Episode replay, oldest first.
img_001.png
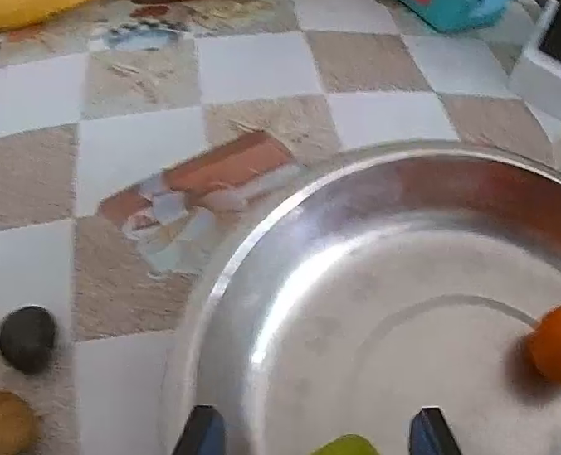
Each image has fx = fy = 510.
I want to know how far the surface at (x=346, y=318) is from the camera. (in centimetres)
Maybe 20.3 centimetres.
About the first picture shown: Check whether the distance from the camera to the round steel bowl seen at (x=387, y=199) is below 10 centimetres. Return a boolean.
false
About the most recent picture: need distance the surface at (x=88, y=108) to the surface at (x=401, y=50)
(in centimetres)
Estimated: 19.2 centimetres.
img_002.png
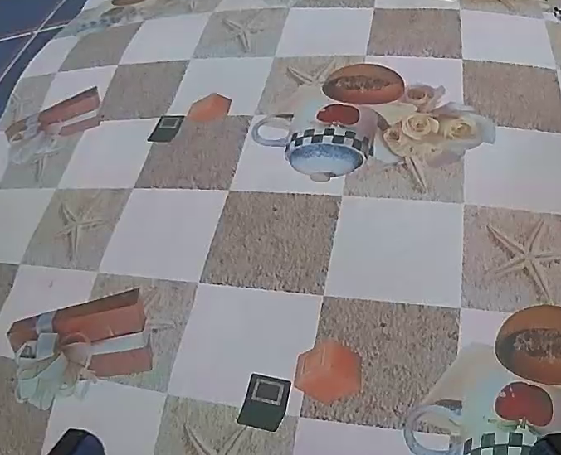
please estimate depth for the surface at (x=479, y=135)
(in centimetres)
I'd estimate 28.3 centimetres.
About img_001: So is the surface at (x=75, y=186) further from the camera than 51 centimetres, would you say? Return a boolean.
false
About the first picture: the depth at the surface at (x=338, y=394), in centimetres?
That's 18.6 centimetres.
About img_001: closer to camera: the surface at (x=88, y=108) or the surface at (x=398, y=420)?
Going with the surface at (x=398, y=420).
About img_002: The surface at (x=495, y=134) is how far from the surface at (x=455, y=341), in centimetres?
Approximately 13.4 centimetres.
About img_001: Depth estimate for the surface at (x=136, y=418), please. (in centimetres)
Estimated at 17.7 centimetres.
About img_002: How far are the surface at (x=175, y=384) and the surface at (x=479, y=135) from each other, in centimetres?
About 21.9 centimetres.
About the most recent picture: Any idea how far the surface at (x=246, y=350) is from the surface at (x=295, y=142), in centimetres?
13.3 centimetres
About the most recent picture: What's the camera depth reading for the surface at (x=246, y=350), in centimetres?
About 23.8 centimetres from the camera.
